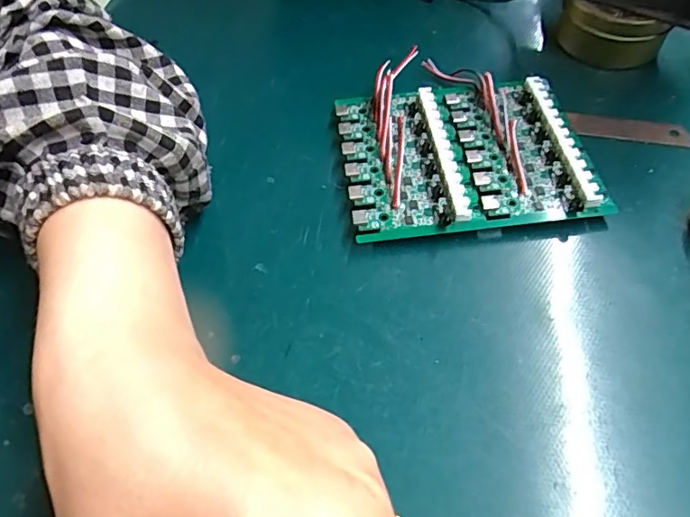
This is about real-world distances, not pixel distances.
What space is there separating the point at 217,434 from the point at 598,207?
7.98 inches

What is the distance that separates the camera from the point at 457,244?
0.255 meters

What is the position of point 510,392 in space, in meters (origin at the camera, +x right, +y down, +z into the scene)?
(0.066, 0.054, 0.211)

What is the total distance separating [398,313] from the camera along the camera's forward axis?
235mm

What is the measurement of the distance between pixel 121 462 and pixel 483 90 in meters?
0.260

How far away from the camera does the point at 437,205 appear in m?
0.255

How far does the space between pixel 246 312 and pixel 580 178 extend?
0.562ft

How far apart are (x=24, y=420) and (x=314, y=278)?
5.20 inches

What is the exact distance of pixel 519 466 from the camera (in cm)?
19.4

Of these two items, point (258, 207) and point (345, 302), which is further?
point (258, 207)

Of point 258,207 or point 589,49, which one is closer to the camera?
point 258,207

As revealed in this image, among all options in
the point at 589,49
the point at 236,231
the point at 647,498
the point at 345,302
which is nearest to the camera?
the point at 647,498

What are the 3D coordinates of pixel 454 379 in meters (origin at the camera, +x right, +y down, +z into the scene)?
(0.045, 0.050, 0.216)

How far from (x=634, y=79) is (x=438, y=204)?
0.539ft

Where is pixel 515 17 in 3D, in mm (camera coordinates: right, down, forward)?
(118, -167, 365)

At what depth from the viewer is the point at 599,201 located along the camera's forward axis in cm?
25.0

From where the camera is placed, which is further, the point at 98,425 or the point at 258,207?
the point at 258,207

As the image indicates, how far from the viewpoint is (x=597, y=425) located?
202mm

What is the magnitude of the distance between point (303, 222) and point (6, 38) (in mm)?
149

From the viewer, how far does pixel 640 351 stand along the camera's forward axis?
0.214m

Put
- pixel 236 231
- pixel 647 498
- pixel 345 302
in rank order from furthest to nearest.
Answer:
1. pixel 236 231
2. pixel 345 302
3. pixel 647 498

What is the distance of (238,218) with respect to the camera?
0.269 metres

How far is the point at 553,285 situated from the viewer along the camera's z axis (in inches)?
9.38
